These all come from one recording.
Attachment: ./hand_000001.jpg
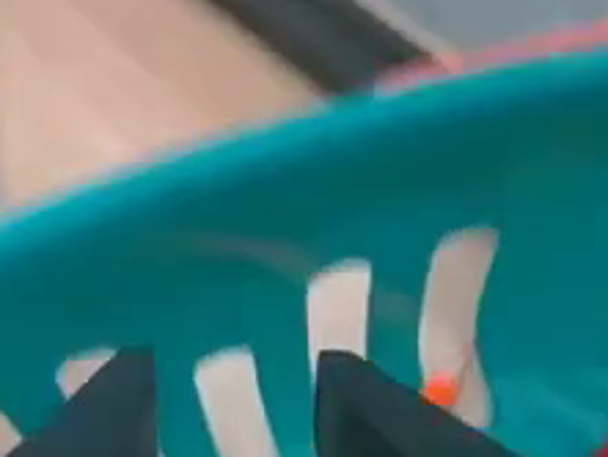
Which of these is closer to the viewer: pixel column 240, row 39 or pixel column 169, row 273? Pixel column 169, row 273
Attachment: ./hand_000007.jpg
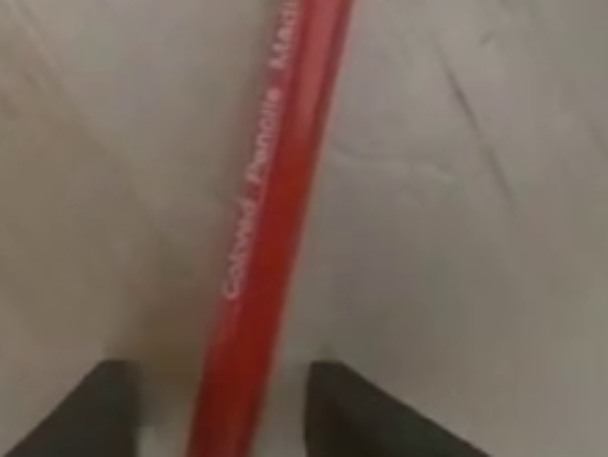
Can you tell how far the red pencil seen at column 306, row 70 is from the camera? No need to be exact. ~9 cm
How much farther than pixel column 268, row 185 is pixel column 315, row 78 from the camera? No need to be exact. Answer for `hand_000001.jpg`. ~11 cm
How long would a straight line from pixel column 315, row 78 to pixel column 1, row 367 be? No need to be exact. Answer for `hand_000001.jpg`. ~14 cm
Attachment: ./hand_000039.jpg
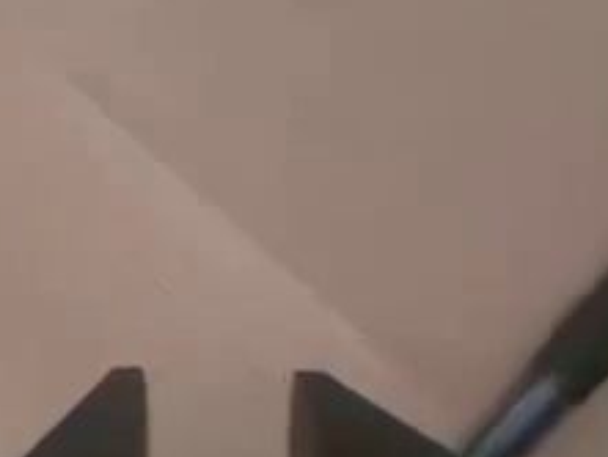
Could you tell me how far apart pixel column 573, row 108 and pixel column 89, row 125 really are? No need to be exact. ~9 cm
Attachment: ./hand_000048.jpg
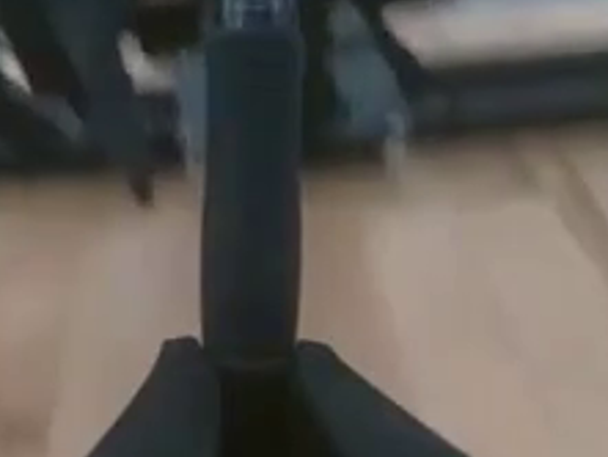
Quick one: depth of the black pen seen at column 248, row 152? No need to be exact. ~10 cm
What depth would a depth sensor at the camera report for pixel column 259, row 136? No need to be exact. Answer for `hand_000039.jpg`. ~18 cm
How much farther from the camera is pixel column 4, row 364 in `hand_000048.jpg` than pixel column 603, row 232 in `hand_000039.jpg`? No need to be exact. 20 cm
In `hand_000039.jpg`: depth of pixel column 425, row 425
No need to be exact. ~17 cm
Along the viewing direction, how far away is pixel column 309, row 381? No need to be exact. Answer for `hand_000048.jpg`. ~10 cm
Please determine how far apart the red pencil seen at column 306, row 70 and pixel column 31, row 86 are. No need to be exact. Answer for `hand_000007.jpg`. ~3 cm
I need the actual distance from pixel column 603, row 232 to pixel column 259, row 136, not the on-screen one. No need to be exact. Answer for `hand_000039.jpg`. ~7 cm
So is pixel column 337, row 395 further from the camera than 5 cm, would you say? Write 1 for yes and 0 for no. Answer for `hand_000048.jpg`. 1
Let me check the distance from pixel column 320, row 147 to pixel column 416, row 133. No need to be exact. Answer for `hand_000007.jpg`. ~1 cm
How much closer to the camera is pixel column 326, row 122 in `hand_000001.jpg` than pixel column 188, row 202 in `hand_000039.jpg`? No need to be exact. 3 cm
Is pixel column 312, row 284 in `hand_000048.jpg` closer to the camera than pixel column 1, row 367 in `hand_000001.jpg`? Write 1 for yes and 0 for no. 0
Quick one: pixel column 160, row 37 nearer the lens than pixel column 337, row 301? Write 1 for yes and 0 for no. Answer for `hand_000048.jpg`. 1
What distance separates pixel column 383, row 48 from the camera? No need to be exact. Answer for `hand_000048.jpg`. ~53 cm
